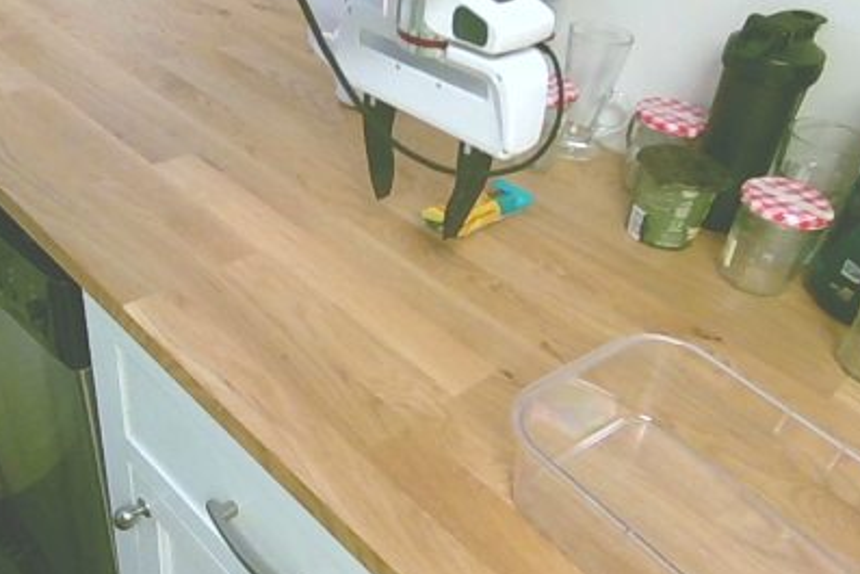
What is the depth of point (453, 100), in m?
0.63
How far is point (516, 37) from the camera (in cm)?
57.1
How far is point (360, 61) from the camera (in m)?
0.69
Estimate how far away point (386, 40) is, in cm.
66.6
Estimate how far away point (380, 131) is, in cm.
71.8
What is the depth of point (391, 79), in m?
0.67
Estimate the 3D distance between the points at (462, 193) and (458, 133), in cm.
5.2
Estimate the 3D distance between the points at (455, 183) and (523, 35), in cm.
13.5
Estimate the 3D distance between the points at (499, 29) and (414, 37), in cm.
8.1
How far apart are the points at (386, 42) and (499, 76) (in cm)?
12.4
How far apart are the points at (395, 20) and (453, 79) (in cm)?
6.0
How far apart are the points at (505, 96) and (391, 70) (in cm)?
12.1
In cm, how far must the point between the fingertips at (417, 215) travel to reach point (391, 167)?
4.9
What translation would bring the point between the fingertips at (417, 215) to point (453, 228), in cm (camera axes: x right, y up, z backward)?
2.8, -1.5, 4.0
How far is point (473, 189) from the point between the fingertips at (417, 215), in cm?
7.5
